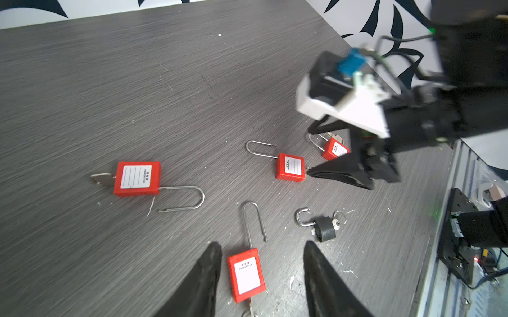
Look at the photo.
### Which would a tape measure from the camera show a smaller reading for, the round shackle seen at 251,141 or the red padlock seen at 247,281?
the red padlock

### With fake shallow focus locked on the nearest part of the scene, which of the round shackle seen at 251,141 or the red padlock seen at 247,281 would look crisper?
the red padlock

### Printing this photo line by line beginning at the top, would the round shackle seen at 251,141 start printing later than the red padlock seen at 247,281?
no

